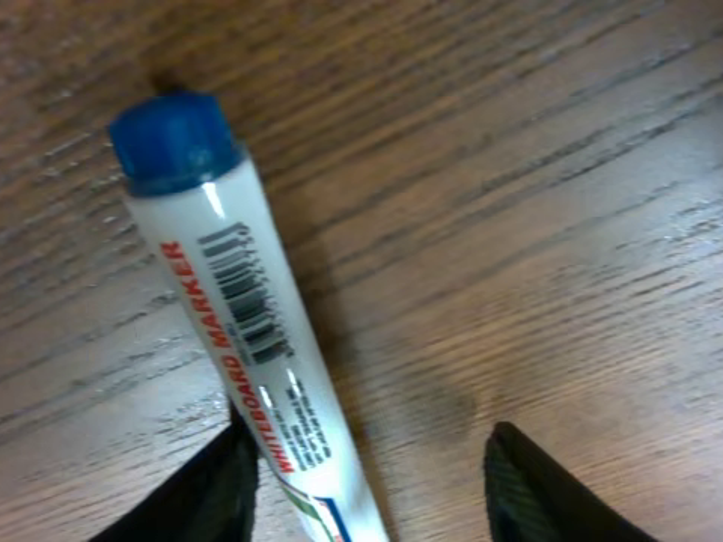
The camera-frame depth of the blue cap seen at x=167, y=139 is 5.4 centimetres.
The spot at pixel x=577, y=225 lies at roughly 7.7 centimetres from the camera.
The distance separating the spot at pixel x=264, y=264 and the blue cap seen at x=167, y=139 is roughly 1.8 centimetres.
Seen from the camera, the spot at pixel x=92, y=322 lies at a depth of 8.2 centimetres.
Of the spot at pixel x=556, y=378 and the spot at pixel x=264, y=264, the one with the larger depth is the spot at pixel x=556, y=378.
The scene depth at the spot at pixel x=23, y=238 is 7.3 centimetres.
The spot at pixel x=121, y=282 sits 7.8 centimetres from the camera.
